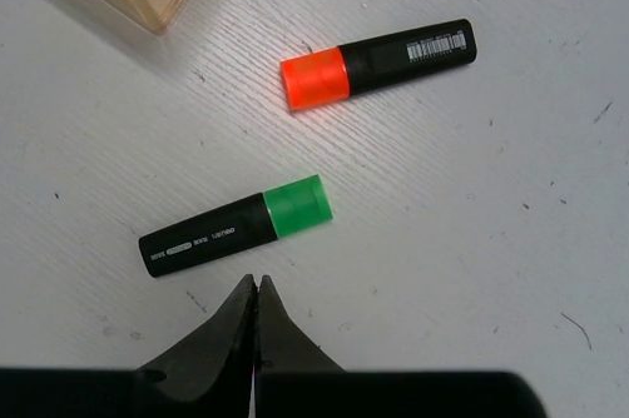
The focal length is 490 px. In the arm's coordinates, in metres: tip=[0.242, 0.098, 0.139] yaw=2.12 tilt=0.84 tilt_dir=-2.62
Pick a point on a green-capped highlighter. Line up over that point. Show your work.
Green-capped highlighter: at (236, 227)
Where the gripper would land: (260, 249)
Gap right in the picture: about -0.013 m
Gap up in the picture: about 0.014 m
Picture right, in the arm's axes = (cos(yaw), sin(yaw)) = (cos(2.12), sin(2.12)) = (-0.522, 0.853)
Picture up, in the arm's axes = (-sin(yaw), cos(yaw)) = (-0.853, -0.522)
Move = gap right * picture right + gap up * picture up = -0.013 * (-0.522, 0.853) + 0.014 * (-0.853, -0.522) = (-0.005, -0.018) m
New position = tip + move = (0.242, 0.098) + (-0.005, -0.018) = (0.237, 0.080) m
Distance to move = sqrt((-0.005)^2 + (-0.018)^2) = 0.019 m
Lined up before moving (within 0.02 m)? 0.019 < 0.02, so yes
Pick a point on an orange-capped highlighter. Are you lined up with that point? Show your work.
Orange-capped highlighter: at (377, 61)
Where the gripper would land: (260, 249)
Gap right in the picture: about 0.060 m
Gap up in the picture: about 0.100 m
Picture right, in the arm's axes = (cos(yaw), sin(yaw)) = (cos(2.12), sin(2.12)) = (-0.522, 0.853)
Picture up, in the arm's axes = (-sin(yaw), cos(yaw)) = (-0.853, -0.522)
Move = gap right * picture right + gap up * picture up = 0.060 * (-0.522, 0.853) + 0.100 * (-0.853, -0.522) = (-0.117, -0.001) m
New position = tip + move = (0.242, 0.098) + (-0.117, -0.001) = (0.125, 0.097) m
Distance to move = sqrt((-0.117)^2 + (-0.001)^2) = 0.117 m
Lined up (within 0.02 m)? 0.117 >= 0.02, so no
